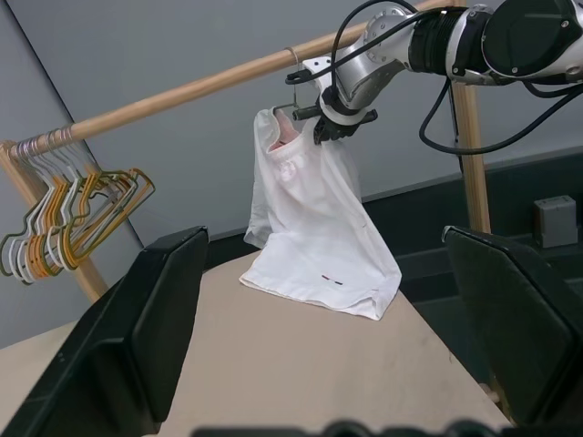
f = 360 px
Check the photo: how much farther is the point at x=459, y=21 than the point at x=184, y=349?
23.5 cm
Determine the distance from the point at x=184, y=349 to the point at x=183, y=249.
2.3 cm
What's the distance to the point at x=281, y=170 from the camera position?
62.9 cm
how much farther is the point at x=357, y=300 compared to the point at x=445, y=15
12.5 cm
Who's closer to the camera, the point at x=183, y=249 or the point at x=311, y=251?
The point at x=183, y=249
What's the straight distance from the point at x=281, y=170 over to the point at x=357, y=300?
27.7 cm
